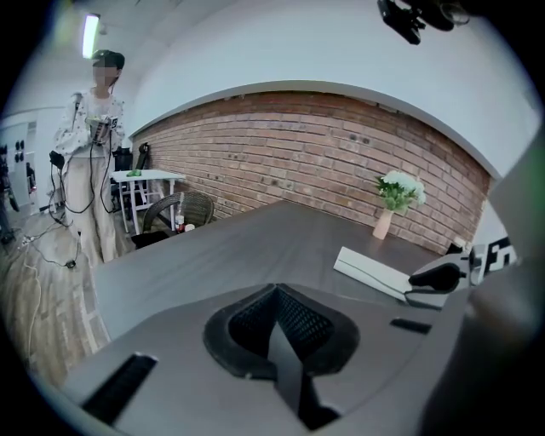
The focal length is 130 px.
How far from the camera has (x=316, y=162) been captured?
672 mm

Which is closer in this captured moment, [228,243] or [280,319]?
[280,319]

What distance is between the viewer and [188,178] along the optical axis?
1128 millimetres

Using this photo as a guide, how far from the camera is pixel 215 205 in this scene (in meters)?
1.048

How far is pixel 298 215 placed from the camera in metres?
0.540

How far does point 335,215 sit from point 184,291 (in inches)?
29.01

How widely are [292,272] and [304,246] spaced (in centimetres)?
10.2

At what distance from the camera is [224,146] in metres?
0.881

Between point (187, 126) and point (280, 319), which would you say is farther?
point (187, 126)

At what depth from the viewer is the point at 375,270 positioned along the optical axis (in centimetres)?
20.1

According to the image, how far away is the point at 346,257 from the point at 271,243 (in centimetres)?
15.8

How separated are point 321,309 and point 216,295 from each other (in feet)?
0.420

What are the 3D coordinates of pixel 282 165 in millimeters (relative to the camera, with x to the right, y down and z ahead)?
(45, -323, 751)

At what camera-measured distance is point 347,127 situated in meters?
0.558

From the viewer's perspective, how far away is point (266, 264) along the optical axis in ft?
0.700

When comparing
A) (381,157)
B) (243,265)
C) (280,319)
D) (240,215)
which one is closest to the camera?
(280,319)

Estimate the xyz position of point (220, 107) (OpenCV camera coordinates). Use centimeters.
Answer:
(-44.9, -91.2, 81.6)
